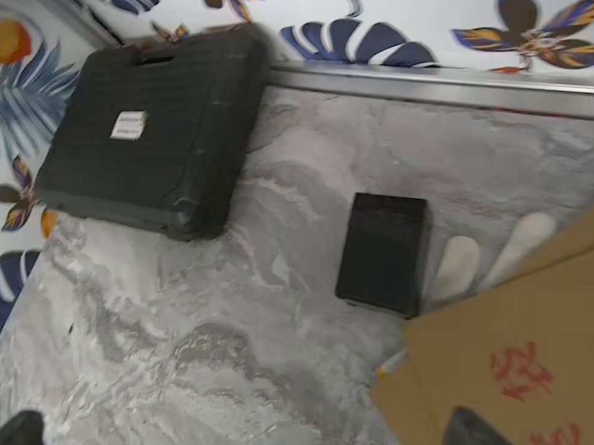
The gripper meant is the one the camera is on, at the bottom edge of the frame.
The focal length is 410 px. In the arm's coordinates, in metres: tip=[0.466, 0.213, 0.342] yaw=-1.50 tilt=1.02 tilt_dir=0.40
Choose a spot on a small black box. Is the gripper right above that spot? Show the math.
Small black box: at (381, 272)
Spot straight below the gripper: (428, 431)
Gap right in the picture ≈ -0.013 m
Gap up in the picture ≈ 0.123 m
Picture right, in the arm's axes = (cos(yaw), sin(yaw)) = (cos(-1.50), sin(-1.50)) = (0.071, -0.997)
Picture up, in the arm's axes = (-sin(yaw), cos(yaw)) = (0.997, 0.071)
Move = gap right × picture right + gap up × picture up = -0.013 × (0.071, -0.997) + 0.123 × (0.997, 0.071) = (0.122, 0.022) m
Target = tip + move = (0.466, 0.213) + (0.122, 0.022) = (0.588, 0.235) m
Distance to move = √(0.122² + 0.022²) = 0.124 m
Lined up (within 0.02 m)? 0.124 ≥ 0.02, so no
